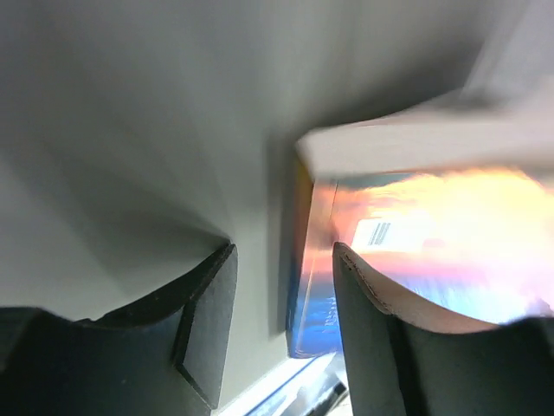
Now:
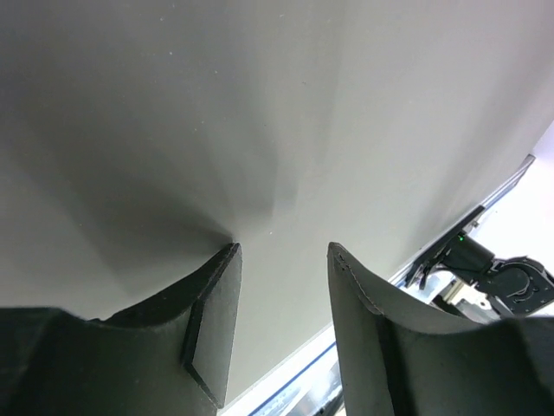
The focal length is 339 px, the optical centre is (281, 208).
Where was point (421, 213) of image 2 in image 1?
hidden
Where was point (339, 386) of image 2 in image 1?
[330, 389]
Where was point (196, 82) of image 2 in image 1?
[146, 159]
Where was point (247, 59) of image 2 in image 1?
[199, 132]
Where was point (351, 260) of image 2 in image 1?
on the gripper
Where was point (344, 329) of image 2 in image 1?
on the gripper
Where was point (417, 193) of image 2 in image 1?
hidden
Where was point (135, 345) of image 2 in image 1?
on the gripper
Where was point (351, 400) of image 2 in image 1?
on the gripper
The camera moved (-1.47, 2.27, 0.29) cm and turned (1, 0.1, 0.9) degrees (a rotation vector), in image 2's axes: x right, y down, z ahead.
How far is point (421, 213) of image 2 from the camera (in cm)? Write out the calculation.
Same point in image 1: hidden, so can't triangulate
Depth by eye ≈ 34.6 cm
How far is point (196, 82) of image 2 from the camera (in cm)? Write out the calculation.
Same point in image 1: (146, 159)
Lens distortion: small
With the camera's turn undone = (146, 159) rotated by (-1, -0.1, -0.9) degrees = (145, 167)
Shift in y = 167 - 82 = 85 px
Pixels from centre = 167 - 208 = -41 px
Depth = (focal length · move down - pixels from centre · move ahead) / shift = (339 · 2.27 - (-41) · 0.29) / 85 = (769.53 - (-11.89)) / 85 = 781.42 / 85 = 9.2 cm
